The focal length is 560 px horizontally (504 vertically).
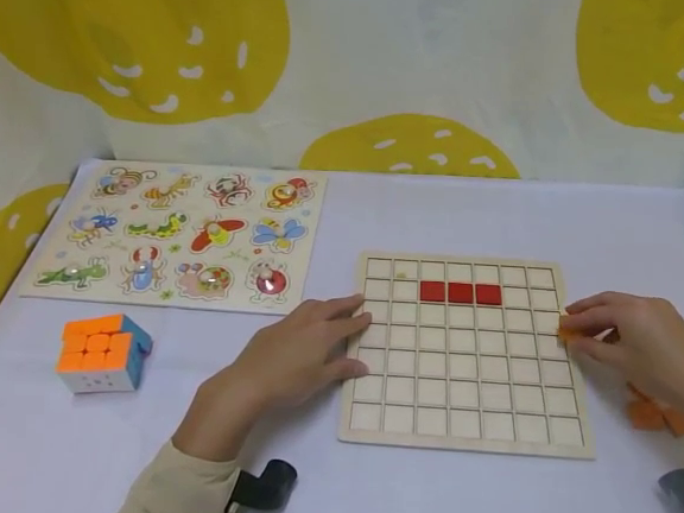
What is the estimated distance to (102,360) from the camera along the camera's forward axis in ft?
1.682

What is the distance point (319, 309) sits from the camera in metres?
0.540

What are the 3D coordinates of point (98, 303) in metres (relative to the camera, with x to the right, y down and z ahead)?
(-0.254, 0.052, 0.609)

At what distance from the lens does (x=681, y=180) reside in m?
0.657

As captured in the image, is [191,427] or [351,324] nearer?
[191,427]

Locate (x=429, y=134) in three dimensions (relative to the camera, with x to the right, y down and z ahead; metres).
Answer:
(0.103, -0.159, 0.638)

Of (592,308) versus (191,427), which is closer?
(191,427)

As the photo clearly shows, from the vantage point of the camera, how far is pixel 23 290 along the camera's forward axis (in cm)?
62.7

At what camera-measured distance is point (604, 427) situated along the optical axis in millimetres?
499

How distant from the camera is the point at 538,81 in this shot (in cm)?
55.7

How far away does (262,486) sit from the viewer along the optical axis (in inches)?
18.56

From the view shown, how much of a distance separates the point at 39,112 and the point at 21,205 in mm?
118

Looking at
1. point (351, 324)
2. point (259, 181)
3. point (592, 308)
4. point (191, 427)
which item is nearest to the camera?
point (191, 427)

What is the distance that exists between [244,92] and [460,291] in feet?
1.121

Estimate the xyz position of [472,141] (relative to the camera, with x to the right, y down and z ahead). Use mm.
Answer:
(154, -151, 639)

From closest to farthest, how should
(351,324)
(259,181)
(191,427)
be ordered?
(191,427) < (351,324) < (259,181)

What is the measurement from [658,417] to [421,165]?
38.3 centimetres

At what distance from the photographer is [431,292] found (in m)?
0.593

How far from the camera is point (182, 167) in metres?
0.732

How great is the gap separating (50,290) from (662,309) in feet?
1.955

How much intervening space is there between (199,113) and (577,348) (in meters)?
0.499

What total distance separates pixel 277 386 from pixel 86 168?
0.468 metres
